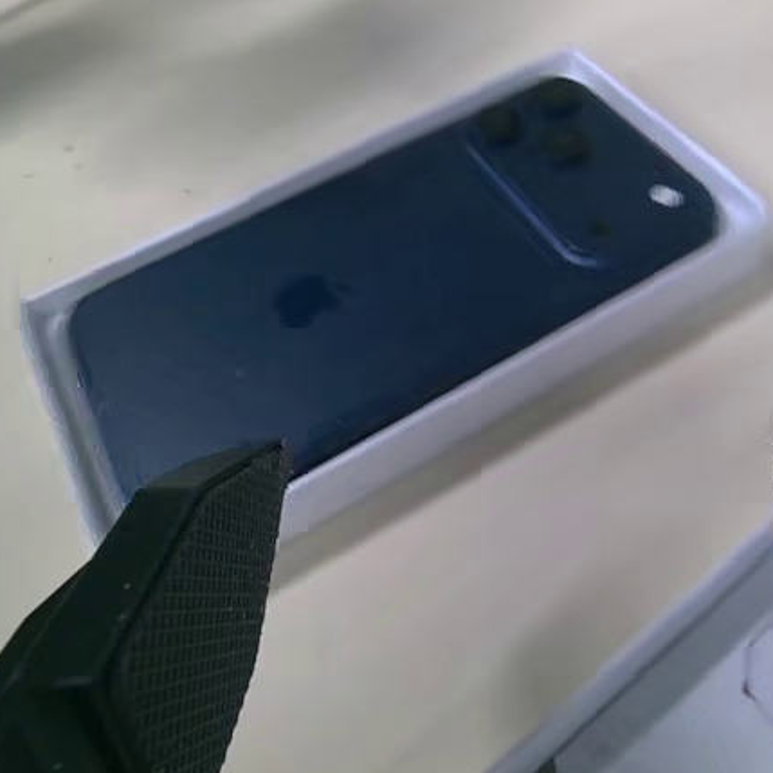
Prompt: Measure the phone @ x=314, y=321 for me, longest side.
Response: Judging from the image, the phone @ x=314, y=321 is about 16.2 centimeters long.

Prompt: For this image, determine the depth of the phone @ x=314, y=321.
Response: The camera is separated from the phone @ x=314, y=321 by 17.6 centimeters.

